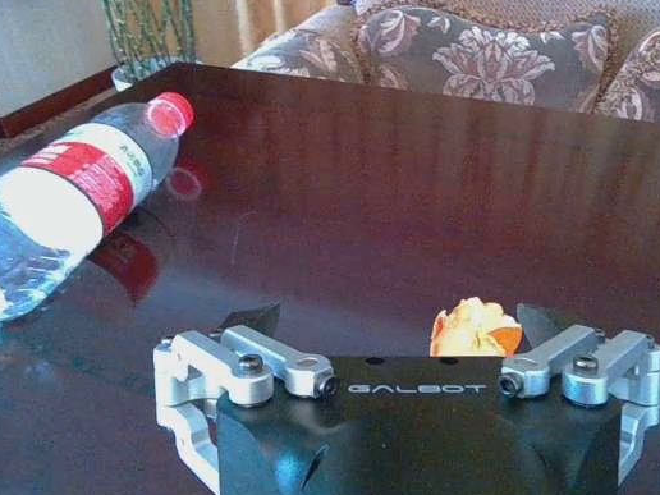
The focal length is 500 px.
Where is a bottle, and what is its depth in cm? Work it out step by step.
Position in the image: (46, 212)
Opposite edges: (29, 157), (106, 234)
Apparent size = √((106 − 29)² + (234 − 157)²) = 109 px
Physical size ≈ 6.0 cm
Distance = focal length × physical size ÷ apparent size = 500 × 6.0 ÷ 109 = 27.5 cm
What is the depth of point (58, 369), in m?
0.243
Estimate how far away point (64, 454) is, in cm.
21.0
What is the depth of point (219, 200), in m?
0.356
